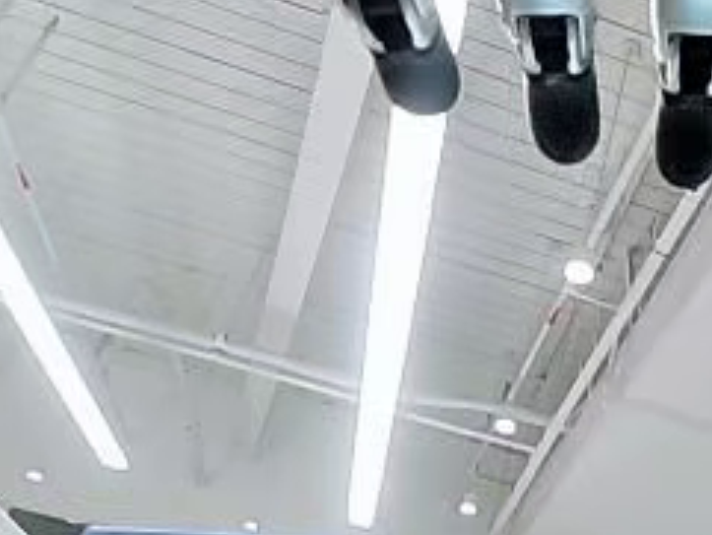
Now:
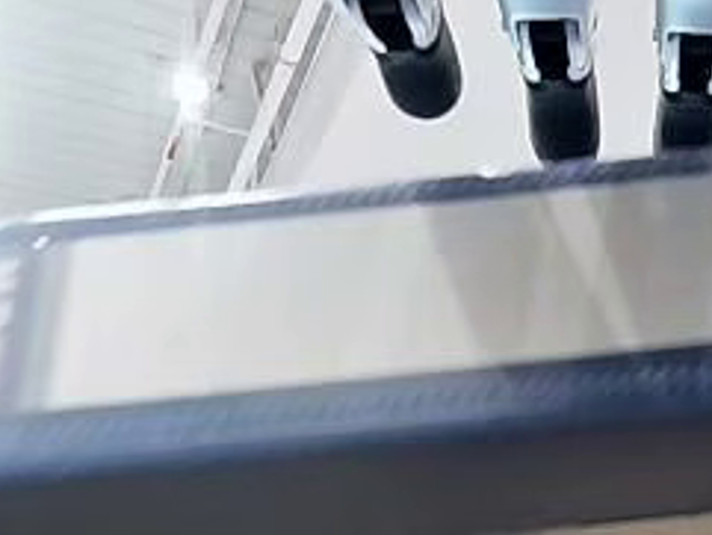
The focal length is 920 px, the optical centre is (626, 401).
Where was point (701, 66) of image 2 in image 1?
on the gripper
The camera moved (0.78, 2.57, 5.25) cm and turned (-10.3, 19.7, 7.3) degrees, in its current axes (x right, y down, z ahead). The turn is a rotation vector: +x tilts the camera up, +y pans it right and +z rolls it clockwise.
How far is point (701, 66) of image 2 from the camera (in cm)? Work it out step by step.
In image 1: it moves with the camera, so can't triangulate
Depth ≈ 15.8 cm
